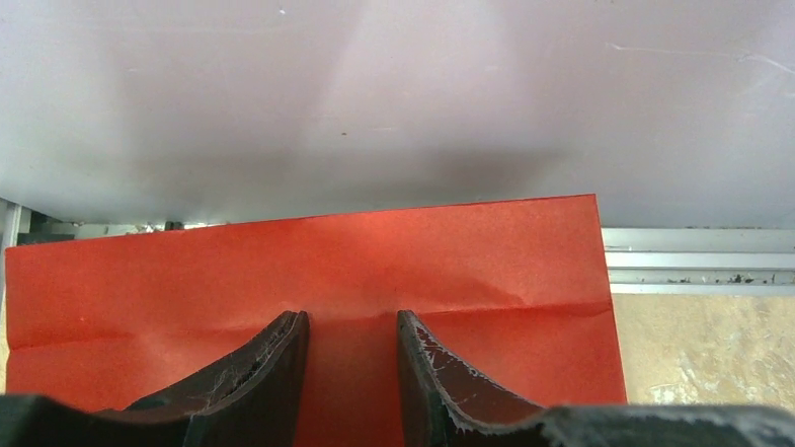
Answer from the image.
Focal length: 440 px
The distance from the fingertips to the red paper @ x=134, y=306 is 0.081 meters.
